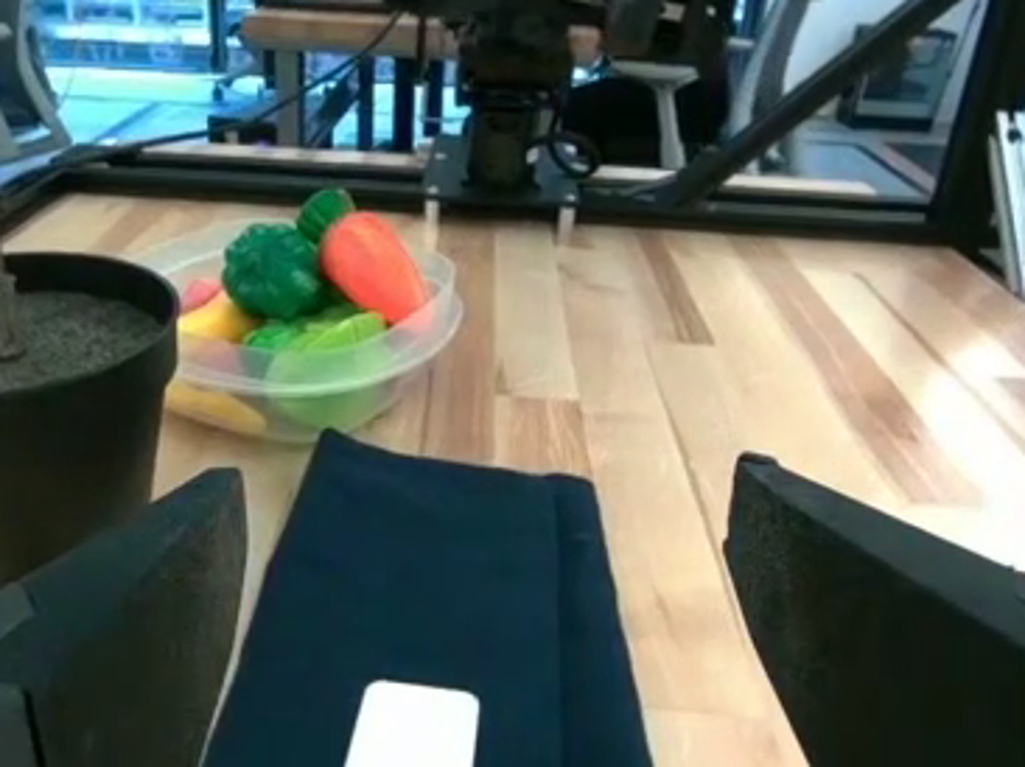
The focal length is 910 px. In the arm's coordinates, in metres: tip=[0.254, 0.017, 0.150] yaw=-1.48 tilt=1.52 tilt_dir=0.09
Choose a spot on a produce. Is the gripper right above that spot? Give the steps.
Produce: pixel (317, 292)
Spot straight below the gripper: below the image
Offset right in the image: about -0.045 m
Offset up in the image: about 0.331 m
Image right, in the arm's axes = (cos(yaw), sin(yaw)) = (cos(-1.48), sin(-1.48)) = (0.091, -0.996)
Image up, in the arm's axes = (-sin(yaw), cos(yaw)) = (0.996, 0.091)
Move = offset right * image right + offset up * image up = -0.045 * (0.091, -0.996) + 0.331 * (0.996, 0.091) = (0.326, 0.075) m
Goal = tip + move = (0.254, 0.017) + (0.326, 0.075) = (0.580, 0.092) m
Distance to move = sqrt(0.326^2 + 0.075^2) = 0.335 m
Lined up (within 0.02 m)? 0.335 >= 0.02, so no
